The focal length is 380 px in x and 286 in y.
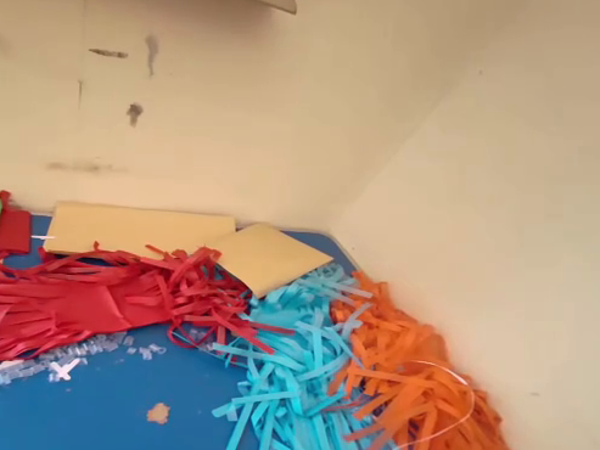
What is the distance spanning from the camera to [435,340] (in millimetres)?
583

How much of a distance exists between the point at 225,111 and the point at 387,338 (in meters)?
0.47

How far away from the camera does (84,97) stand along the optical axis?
0.49 meters

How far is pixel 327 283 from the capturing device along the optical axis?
59.7 centimetres

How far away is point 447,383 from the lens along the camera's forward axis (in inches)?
18.33

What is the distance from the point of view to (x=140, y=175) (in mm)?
597

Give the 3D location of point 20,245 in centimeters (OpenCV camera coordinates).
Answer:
(-37.8, 3.1, 46.7)

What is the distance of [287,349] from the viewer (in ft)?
1.48

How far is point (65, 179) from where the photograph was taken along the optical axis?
0.55 m

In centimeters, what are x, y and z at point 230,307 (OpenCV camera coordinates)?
(-8.9, 14.0, 47.2)

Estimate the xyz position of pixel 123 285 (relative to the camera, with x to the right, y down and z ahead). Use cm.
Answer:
(-23.7, 10.4, 47.5)

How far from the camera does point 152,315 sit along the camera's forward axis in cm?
43.3

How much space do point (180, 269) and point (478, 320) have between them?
0.50m

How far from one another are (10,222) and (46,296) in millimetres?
189

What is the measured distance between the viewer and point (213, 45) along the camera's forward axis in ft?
1.67
